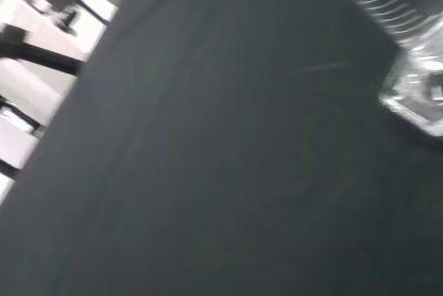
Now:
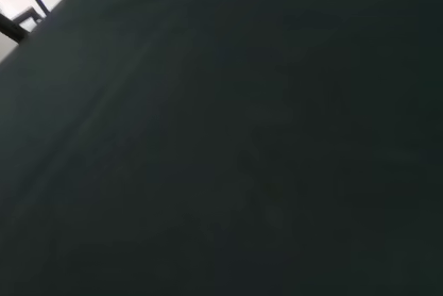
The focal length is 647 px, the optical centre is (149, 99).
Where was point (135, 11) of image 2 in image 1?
[176, 2]
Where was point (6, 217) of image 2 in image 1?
[73, 266]
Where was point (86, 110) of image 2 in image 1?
[139, 123]
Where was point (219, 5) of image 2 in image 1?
out of view
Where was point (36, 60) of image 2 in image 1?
[92, 86]
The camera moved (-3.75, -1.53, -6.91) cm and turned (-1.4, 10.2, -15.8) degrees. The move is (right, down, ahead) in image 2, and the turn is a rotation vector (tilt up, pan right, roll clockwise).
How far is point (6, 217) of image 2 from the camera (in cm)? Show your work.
In image 1: (73, 266)
Lens distortion: small
With the camera's turn undone = (73, 266) rotated by (1.4, -10.2, 15.8) degrees = (-88, 212)
Shift in x = -88 - 6 = -94 px
Pixels from centre = -88 - 149 = -237 px
Depth = (focal length * move right - pixels from centre * move ahead) / shift = (647 * (-3.75) - (-237) * (-6.91)) / (-94) = (-2426.25 - 1637.67) / (-94) = -4063.92 / (-94) = 43.2 cm
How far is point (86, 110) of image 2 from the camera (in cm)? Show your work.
In image 1: (139, 123)
Lens distortion: small
With the camera's turn undone = (139, 123) rotated by (1.4, -10.2, 15.8) degrees = (20, 88)
Shift in x = 20 - 86 = -66 px
Pixels from centre = 20 - 149 = -129 px
Depth = (focal length * move right - pixels from centre * move ahead) / shift = (647 * (-3.75) - (-129) * (-6.91)) / (-66) = (-2426.25 - 891.39) / (-66) = -3317.64 / (-66) = 50.3 cm
